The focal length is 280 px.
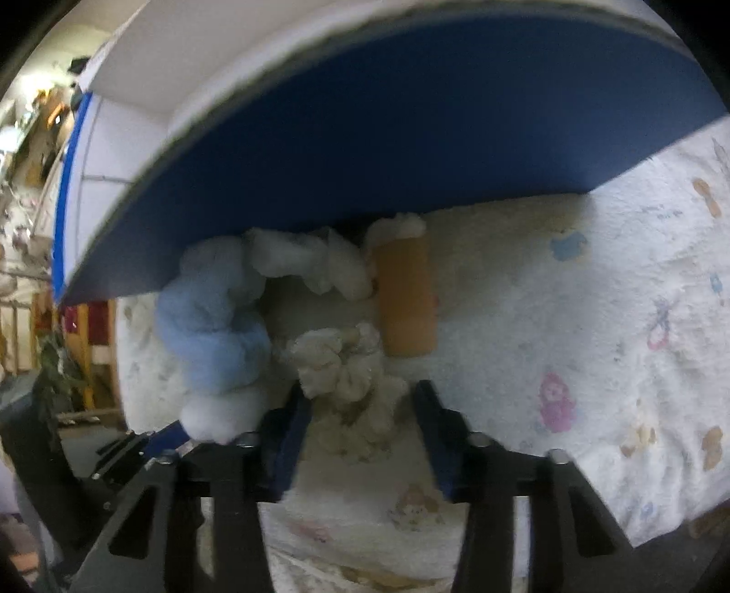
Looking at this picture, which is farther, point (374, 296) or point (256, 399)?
point (374, 296)

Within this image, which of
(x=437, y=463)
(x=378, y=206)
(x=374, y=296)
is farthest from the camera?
(x=374, y=296)

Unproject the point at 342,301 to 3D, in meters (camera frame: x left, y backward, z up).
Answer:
(0.010, -0.140, 0.007)

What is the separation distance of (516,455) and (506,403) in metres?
0.04

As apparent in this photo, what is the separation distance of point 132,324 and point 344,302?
280 mm

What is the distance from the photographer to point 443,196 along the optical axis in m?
0.10

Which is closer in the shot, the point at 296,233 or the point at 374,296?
the point at 296,233

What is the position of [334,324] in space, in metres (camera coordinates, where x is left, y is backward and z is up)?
(0.015, -0.142, -0.004)

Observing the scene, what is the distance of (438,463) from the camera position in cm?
8.2

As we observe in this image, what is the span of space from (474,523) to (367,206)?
0.11 metres

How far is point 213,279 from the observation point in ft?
0.29

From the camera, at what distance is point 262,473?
71mm

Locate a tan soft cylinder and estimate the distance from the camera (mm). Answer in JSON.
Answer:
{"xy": [405, 300], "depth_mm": 125}

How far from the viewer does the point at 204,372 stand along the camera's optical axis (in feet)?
0.31

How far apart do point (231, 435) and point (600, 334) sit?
6.28 inches

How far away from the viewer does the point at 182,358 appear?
93 mm

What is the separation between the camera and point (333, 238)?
4.72 inches

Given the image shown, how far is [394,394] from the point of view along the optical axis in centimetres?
12.0
